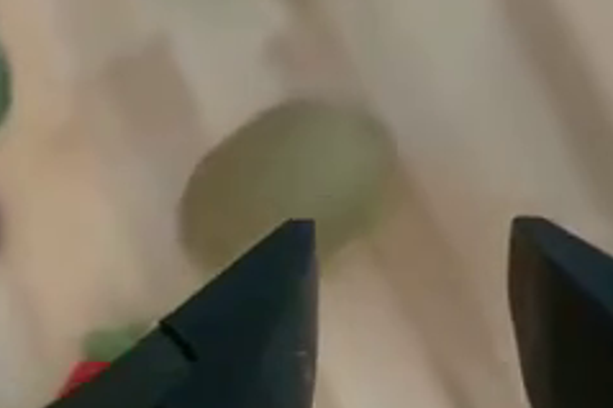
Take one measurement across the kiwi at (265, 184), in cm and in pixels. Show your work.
True span ~ 7.3 cm
Edge pixels: (188, 184), (398, 184)
Apparent span = 398 - 188 = 210 px
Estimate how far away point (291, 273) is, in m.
0.089
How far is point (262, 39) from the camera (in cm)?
30.2
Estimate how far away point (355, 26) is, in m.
0.299
